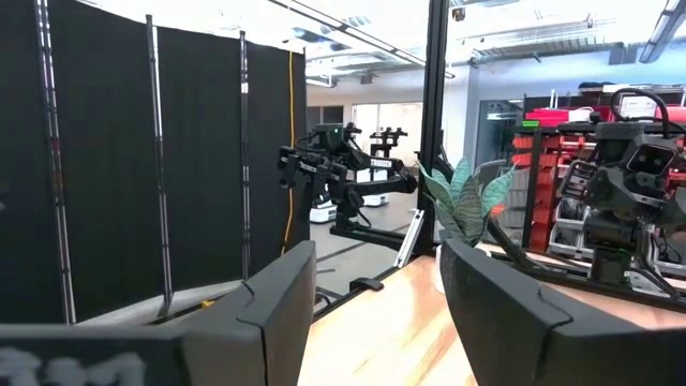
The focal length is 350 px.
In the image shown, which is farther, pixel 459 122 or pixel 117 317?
pixel 459 122

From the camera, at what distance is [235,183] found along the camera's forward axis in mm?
2419

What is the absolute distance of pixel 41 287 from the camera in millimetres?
1703

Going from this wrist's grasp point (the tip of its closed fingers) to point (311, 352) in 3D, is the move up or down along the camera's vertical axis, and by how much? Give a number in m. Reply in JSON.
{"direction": "down", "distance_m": 0.185}

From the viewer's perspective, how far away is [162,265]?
2.184 m

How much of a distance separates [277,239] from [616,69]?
5.059 meters

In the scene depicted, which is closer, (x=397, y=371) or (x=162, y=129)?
(x=397, y=371)

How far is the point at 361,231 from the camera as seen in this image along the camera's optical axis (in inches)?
38.03

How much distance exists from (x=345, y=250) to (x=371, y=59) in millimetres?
3211

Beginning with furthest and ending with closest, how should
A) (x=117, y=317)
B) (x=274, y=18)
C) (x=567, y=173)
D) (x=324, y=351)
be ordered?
(x=274, y=18)
(x=117, y=317)
(x=567, y=173)
(x=324, y=351)

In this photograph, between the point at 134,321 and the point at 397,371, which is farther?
the point at 134,321

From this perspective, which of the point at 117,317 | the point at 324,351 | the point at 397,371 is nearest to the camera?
the point at 397,371

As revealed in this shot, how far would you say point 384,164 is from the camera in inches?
39.00

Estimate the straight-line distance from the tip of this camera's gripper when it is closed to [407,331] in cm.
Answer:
43.8

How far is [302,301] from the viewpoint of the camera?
8.6cm

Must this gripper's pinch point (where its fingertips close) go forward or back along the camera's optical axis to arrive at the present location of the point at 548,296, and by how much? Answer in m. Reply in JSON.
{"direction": "back", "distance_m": 0.042}

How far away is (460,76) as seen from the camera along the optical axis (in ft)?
16.979

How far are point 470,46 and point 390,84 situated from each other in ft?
4.163

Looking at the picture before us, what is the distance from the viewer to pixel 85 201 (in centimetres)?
184.4

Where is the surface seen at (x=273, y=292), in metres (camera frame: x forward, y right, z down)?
(0.070, -0.014, 0.020)

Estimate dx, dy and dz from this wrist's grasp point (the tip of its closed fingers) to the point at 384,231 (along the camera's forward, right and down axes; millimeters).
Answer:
(827, 97, 80)

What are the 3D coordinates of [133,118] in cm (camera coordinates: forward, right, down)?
(199.6, -122.3, -44.0)

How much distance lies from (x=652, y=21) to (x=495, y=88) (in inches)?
73.71

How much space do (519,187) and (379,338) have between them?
2535mm

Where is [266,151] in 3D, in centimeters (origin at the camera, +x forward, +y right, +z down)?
(251.6, -56.5, -30.9)

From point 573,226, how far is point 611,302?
1.615 meters

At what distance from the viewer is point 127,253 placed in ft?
6.642
